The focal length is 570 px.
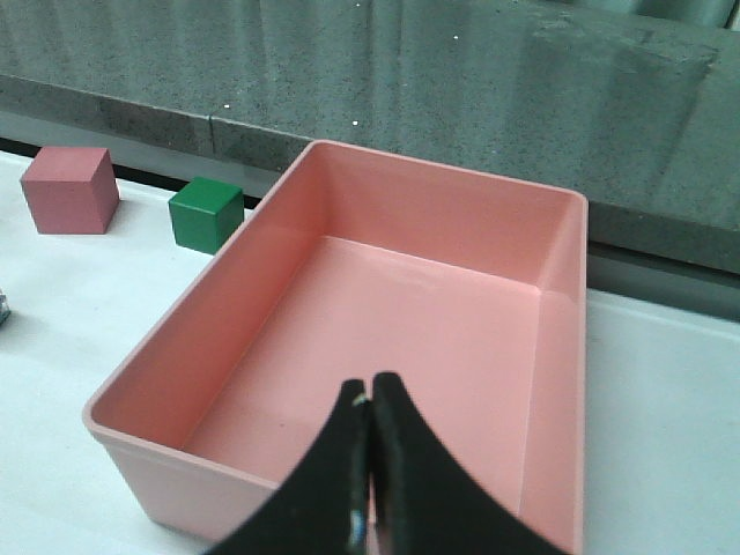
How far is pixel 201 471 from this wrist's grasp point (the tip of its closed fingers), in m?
0.181

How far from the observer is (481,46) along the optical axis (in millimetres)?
757

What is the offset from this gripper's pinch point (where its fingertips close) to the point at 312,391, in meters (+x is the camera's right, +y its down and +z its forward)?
(-0.042, 0.061, 0.299)

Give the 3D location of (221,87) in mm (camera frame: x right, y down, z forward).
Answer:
(-150, -183, 592)

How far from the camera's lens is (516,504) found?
36.2 centimetres

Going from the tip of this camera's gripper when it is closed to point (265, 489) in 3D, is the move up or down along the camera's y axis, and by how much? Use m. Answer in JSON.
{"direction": "down", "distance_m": 0.069}

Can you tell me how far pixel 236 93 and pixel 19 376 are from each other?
0.328 metres

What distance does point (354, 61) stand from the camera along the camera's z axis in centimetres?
67.9

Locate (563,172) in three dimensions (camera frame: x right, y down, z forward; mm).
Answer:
(176, -82, 511)

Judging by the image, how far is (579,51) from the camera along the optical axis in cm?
77.2

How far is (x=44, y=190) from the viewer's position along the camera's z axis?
0.511 meters

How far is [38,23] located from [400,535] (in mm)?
805

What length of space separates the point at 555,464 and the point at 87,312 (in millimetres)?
373

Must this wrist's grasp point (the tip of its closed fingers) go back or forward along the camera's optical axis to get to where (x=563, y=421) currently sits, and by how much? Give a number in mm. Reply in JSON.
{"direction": "forward", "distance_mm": 209}

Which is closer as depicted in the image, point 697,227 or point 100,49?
point 697,227

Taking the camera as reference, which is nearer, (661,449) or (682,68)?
(661,449)

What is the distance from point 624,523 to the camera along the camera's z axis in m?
0.362

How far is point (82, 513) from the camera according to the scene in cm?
34.3

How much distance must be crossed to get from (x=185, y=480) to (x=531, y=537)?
0.836 feet

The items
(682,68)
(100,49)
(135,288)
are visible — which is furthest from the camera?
(682,68)

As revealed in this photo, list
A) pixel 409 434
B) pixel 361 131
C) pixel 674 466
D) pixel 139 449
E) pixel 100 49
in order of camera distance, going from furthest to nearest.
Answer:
pixel 100 49 > pixel 361 131 > pixel 674 466 > pixel 139 449 > pixel 409 434

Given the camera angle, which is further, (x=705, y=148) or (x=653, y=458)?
(x=705, y=148)

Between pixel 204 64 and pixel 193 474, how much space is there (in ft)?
1.620

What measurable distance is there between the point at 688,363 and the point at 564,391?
193 millimetres

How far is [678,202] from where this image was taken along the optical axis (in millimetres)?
484

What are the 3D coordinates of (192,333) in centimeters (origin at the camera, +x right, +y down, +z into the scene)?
(-10.9, 4.3, 35.7)

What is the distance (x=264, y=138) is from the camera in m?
0.533
